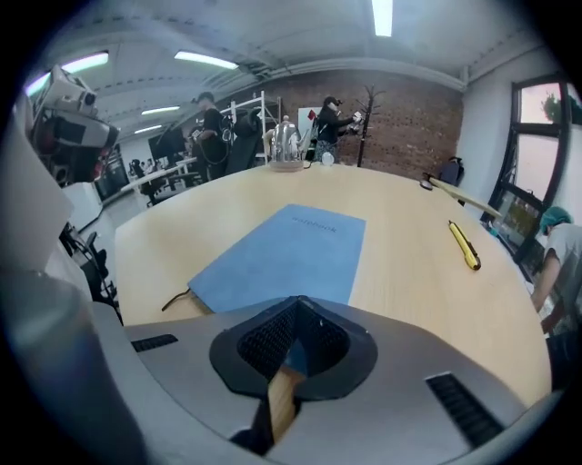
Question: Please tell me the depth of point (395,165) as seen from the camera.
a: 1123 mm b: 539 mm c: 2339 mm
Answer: c

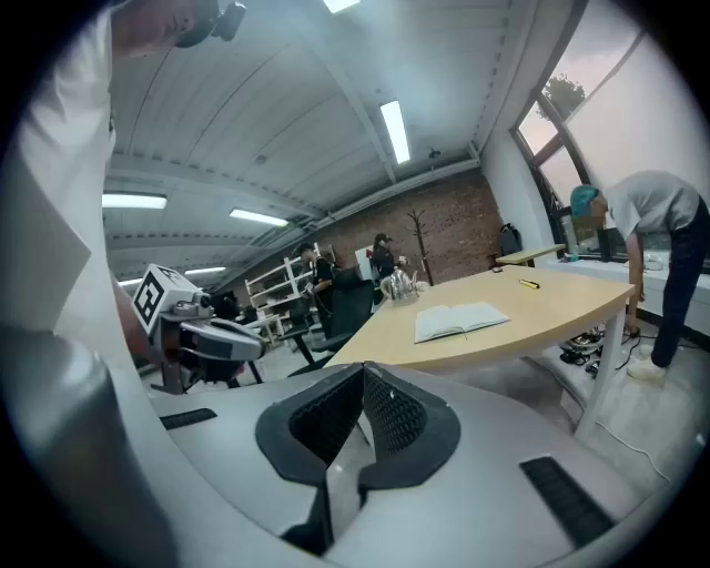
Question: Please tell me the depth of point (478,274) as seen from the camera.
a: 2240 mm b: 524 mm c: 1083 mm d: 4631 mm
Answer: c

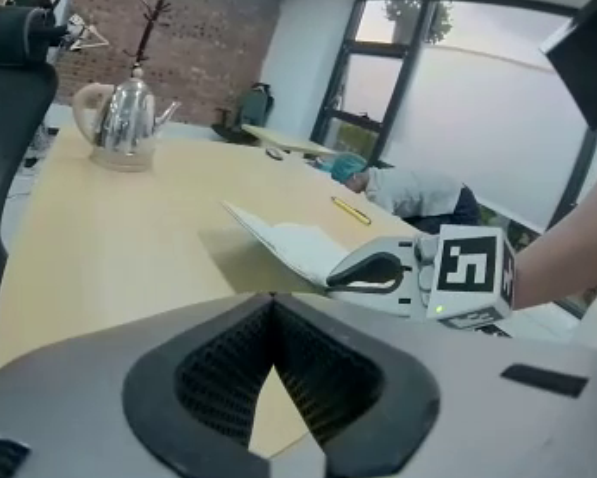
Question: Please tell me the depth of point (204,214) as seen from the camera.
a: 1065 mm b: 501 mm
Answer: b

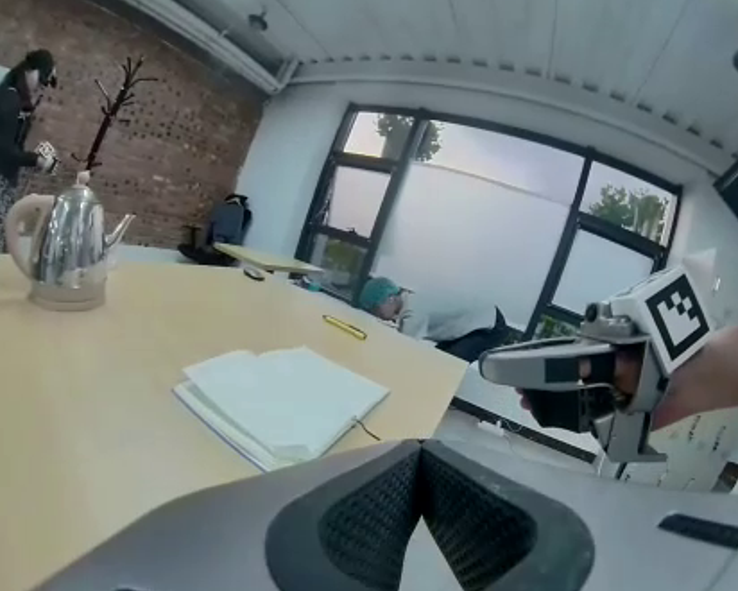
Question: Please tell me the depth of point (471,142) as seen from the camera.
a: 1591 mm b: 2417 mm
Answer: b

